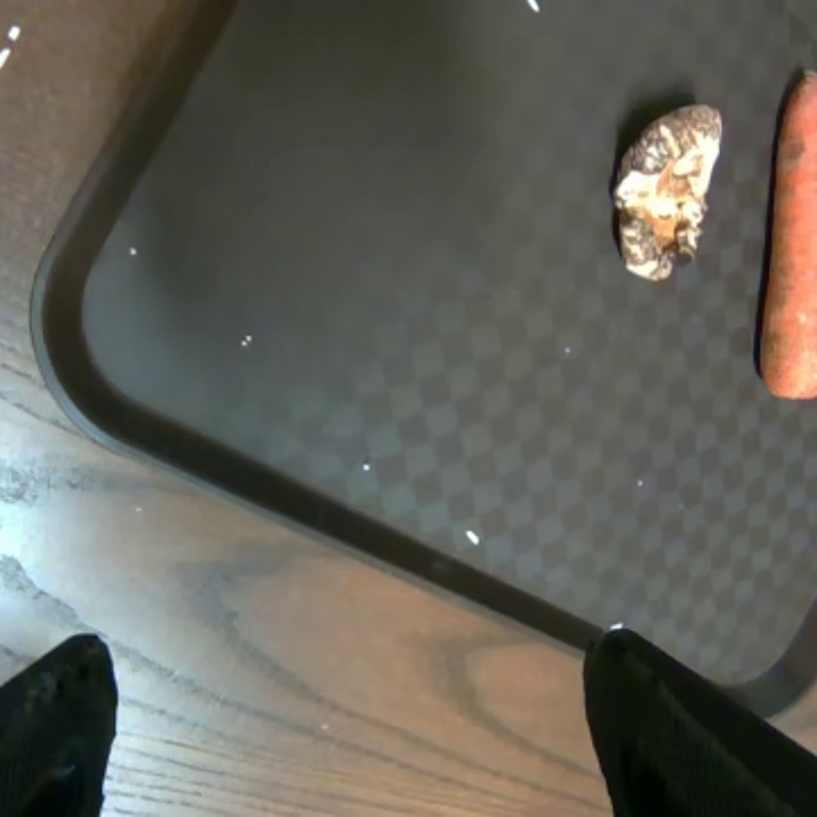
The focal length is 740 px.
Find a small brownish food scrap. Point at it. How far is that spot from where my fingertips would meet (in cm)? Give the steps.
Where the fingertips would meet: at (346, 671), depth ≈ 9.5 cm
Small brownish food scrap: at (668, 166), depth ≈ 27.6 cm
Ahead = object depth − fingertip depth = 27.6 − 9.5 = 18.1 cm
Right of the fingertips ≈ 11.9 cm
Down from the fingertips ≈ -12.5 cm
Straight-line distance = √(ahead² + right² + down²) = √(18.1² + 11.9² + (-12.5)²) = 25.0 cm
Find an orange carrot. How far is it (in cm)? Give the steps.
Pixel: (797, 330)
Edge pixels: (798, 85), (798, 398)
Size in the image = 398 − 85 = 313 px
True size ≈ 13.2 cm
Depth = focal length × true size / size in the image = 740 × 13.2 / 313 = 31.2 cm
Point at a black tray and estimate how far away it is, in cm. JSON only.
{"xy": [350, 325], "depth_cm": 27.0}
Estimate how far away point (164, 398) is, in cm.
25.5
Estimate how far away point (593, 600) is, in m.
0.33
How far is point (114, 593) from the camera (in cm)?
26.4
